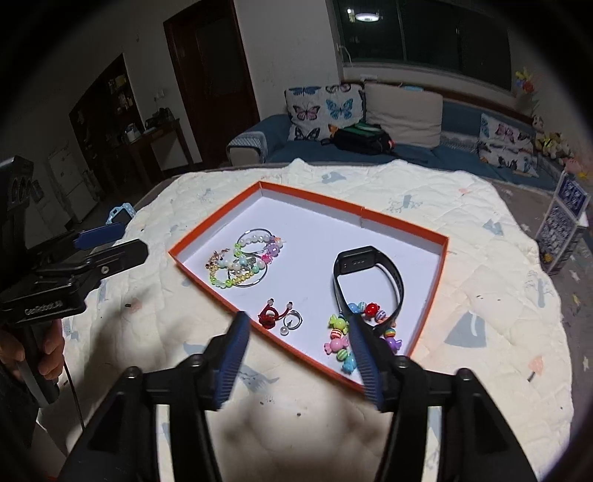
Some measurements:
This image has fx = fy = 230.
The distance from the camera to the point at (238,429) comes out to 5.6 inches.
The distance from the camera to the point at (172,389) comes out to 2.3 inches.
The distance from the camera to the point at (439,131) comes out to 51.1 inches.
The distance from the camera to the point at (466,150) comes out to 51.2 inches.
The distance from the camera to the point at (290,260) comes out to 10.6 inches.
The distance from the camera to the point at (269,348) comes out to 7.8 inches.
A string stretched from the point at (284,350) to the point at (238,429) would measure 3.4 inches.
